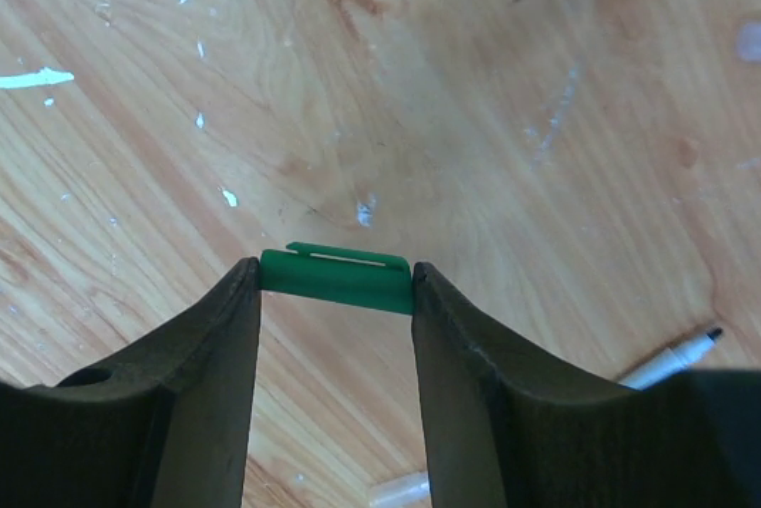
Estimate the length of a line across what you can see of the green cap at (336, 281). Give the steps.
Actual span ~ 1.5 cm
Edges: (334, 301), (342, 249)
Span in pixels = sqrt((342 - 334)**2 + (301 - 249)**2) = 53 px
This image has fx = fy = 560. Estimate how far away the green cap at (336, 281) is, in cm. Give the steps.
Depth = focal length * actual span / span in pixels = 560 * 1.5 / 53 = 15.8 cm
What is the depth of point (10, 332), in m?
0.201
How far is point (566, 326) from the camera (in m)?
0.192
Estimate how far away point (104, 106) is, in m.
0.165
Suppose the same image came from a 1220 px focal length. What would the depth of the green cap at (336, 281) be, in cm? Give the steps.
Depth = focal length * actual span / span in pixels = 1220 * 1.5 / 53 = 34.5 cm
